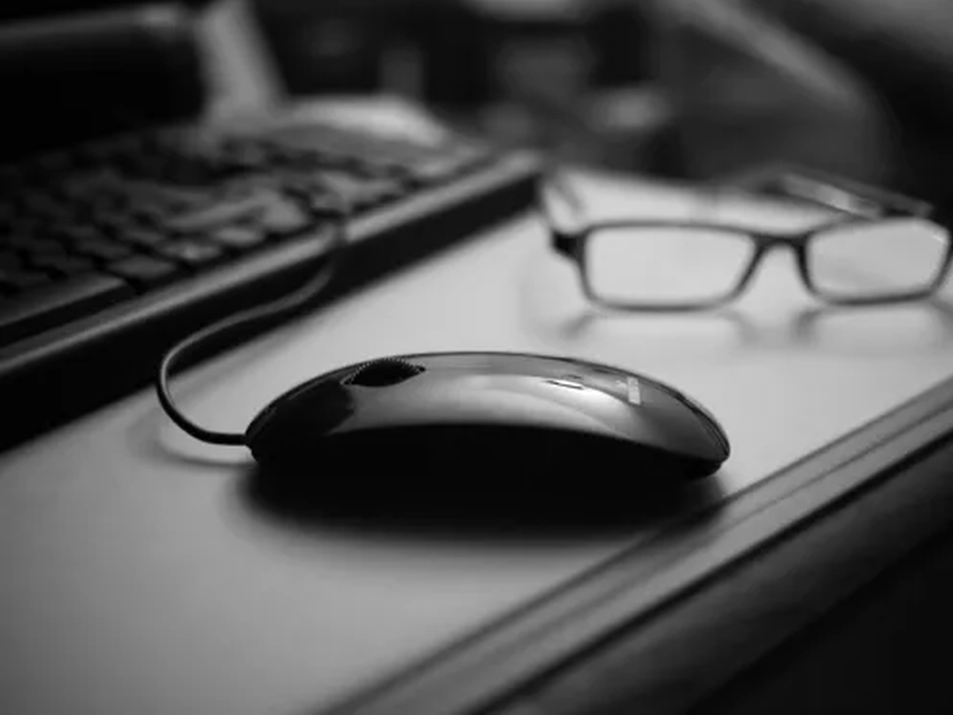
| distance camera to the eyeglasses at <731, 250> | 55.4 centimetres |
| the computer mouse at <487, 425> camera depth | 37.6 centimetres |
| pixel <519, 583> distance from lens | 35.7 centimetres |
| pixel <392, 175> rearward offset from pixel <79, 558> | 17.4 centimetres |
| pixel <31, 329> distance to camera | 42.7 centimetres |
